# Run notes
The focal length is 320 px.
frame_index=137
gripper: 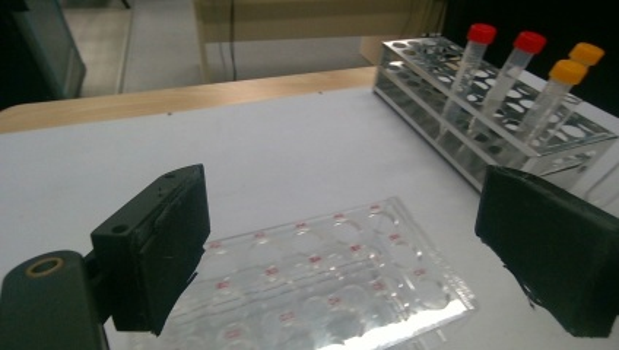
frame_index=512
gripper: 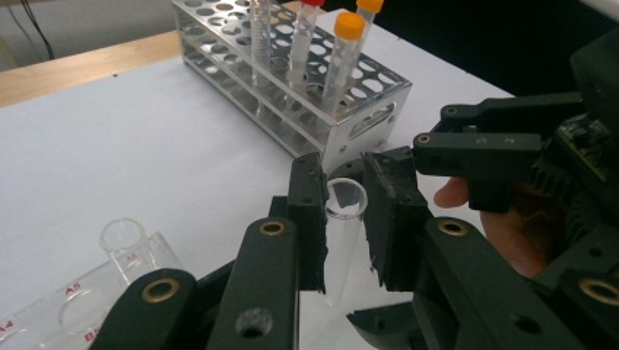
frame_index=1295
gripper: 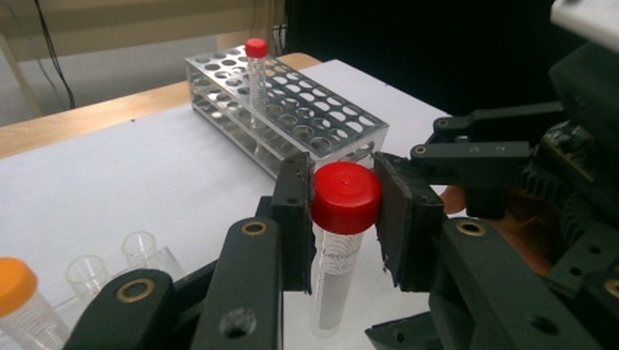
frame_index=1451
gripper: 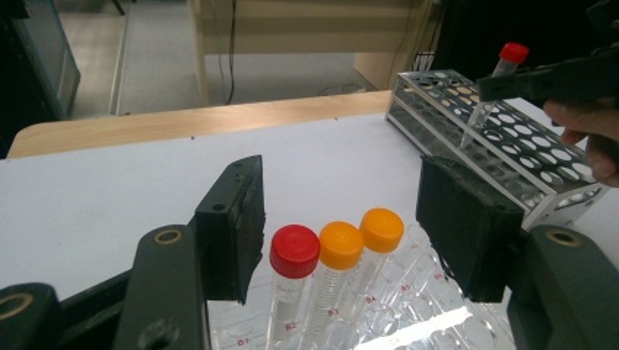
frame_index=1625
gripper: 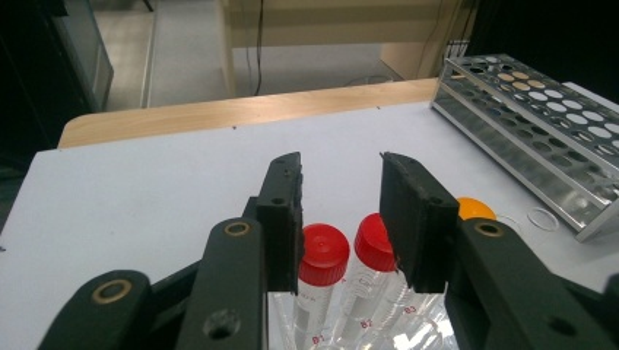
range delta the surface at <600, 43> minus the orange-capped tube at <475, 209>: 0.832 metres
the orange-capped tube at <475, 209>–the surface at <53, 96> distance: 1.403 metres
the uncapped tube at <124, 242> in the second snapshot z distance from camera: 0.117 metres
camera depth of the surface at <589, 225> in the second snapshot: 0.103 metres
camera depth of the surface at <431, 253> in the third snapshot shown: 0.078 metres
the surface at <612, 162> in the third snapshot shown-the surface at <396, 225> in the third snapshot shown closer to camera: the surface at <396, 225> in the third snapshot shown
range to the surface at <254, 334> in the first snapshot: 0.137 metres
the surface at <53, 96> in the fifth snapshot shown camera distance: 1.107 metres
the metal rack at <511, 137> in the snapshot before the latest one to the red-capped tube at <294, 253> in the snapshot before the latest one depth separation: 0.202 metres
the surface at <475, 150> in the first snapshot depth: 0.304 metres
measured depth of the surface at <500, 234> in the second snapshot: 0.155 metres
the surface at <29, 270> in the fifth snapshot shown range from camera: 0.225 metres
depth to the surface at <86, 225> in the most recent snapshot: 0.257 metres
